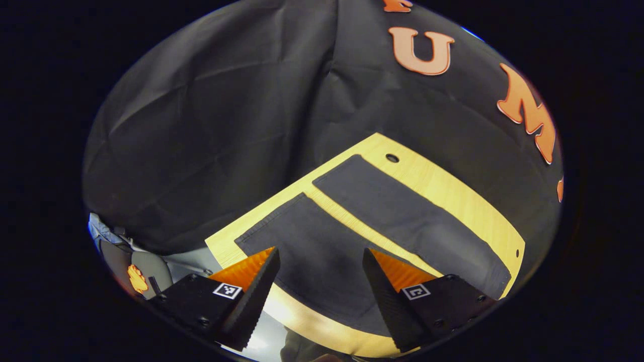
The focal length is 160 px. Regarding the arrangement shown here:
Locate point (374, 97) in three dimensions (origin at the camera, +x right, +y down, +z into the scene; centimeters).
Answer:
(25.5, -47.3, 63.8)

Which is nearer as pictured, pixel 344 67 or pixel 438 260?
pixel 438 260

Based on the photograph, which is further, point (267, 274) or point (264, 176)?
point (264, 176)

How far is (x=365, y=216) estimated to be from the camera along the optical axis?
33.2 cm

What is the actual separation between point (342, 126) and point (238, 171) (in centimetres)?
58.5

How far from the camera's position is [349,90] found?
2.183ft

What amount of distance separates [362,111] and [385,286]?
0.836 m

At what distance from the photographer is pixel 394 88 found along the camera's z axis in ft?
1.792

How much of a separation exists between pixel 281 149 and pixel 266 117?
205 millimetres

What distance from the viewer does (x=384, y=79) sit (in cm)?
53.7

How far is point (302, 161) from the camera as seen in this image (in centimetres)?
90.2

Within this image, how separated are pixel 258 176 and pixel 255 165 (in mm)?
82

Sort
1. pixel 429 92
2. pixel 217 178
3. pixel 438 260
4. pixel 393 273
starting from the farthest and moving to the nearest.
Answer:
pixel 217 178 → pixel 429 92 → pixel 438 260 → pixel 393 273

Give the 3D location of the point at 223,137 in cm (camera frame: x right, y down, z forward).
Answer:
(-37.9, -21.0, 51.7)

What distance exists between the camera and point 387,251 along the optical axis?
27.6 cm

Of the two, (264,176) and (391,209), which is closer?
(391,209)

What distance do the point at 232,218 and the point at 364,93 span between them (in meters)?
1.066

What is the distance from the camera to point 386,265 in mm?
102

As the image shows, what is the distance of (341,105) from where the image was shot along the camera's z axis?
719 mm

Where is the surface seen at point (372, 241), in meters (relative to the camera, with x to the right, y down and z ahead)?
(0.102, 0.128, 0.292)

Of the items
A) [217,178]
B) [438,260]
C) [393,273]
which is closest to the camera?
[393,273]

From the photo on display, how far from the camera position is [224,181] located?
0.654 metres

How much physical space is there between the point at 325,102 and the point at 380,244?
0.728m
